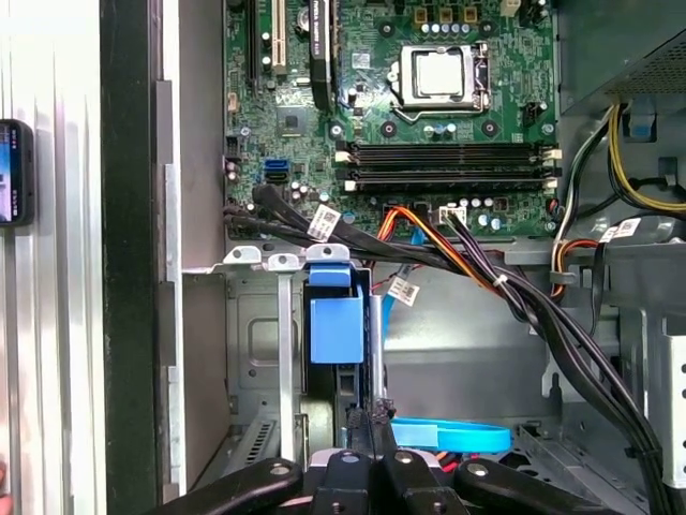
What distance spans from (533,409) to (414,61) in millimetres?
279

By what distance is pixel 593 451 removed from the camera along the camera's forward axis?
27.9cm

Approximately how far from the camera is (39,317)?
0.326 meters

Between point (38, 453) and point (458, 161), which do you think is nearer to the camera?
point (458, 161)

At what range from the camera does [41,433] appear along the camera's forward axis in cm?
32.6

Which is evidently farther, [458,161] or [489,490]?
[458,161]

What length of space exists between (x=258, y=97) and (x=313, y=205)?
90 millimetres

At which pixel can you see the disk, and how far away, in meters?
[336,321], 0.167 meters

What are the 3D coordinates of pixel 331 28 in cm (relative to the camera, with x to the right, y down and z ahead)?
(-0.7, -13.5, 24.3)

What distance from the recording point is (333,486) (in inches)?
3.83

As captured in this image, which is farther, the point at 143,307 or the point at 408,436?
the point at 408,436

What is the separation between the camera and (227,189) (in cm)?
30.8

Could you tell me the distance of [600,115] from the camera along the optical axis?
0.319 m

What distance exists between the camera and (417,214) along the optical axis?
303 mm

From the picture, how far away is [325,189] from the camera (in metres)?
0.309

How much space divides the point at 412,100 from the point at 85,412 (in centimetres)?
34.4

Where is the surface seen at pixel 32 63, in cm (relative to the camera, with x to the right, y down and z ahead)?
(-24.2, -15.4, 32.7)

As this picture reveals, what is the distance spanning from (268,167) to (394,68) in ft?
0.391
